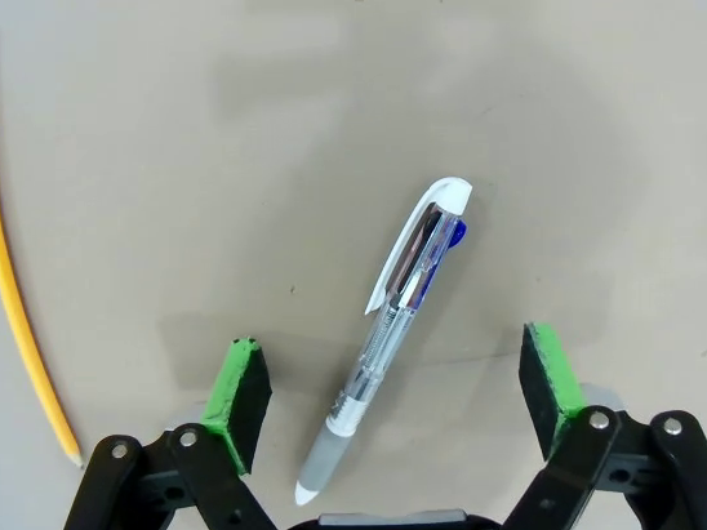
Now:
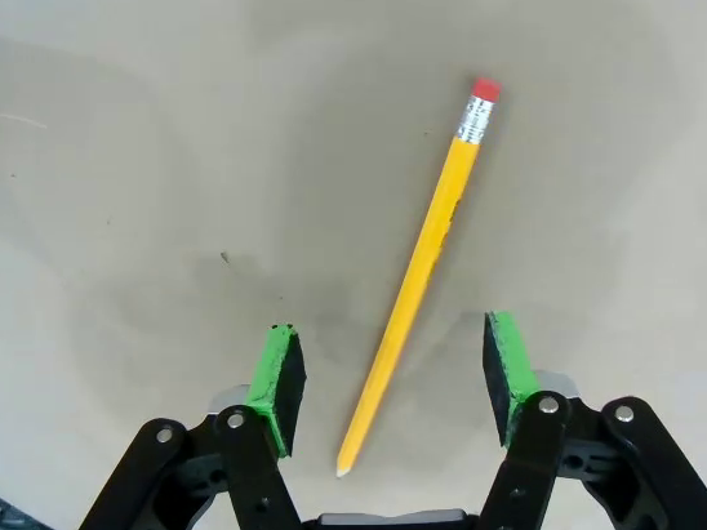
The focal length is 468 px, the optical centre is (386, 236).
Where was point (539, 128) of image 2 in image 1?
[17, 45]
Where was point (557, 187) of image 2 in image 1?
[49, 89]
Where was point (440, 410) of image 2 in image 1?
[101, 375]
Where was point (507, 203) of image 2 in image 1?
[19, 123]
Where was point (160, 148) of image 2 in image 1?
out of view
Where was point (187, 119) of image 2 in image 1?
out of view
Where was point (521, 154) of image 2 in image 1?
[13, 75]
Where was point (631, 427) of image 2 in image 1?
on the gripper
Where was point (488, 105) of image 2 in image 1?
out of view
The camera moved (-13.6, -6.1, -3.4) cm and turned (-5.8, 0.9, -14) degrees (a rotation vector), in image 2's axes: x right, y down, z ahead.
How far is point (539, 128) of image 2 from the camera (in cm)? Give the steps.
In image 1: (17, 45)
Lens distortion: too large to triangulate
Estimated depth: about 12.4 cm
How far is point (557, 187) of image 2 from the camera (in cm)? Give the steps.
In image 1: (49, 89)
Lens distortion: too large to triangulate
Estimated depth: about 13.2 cm
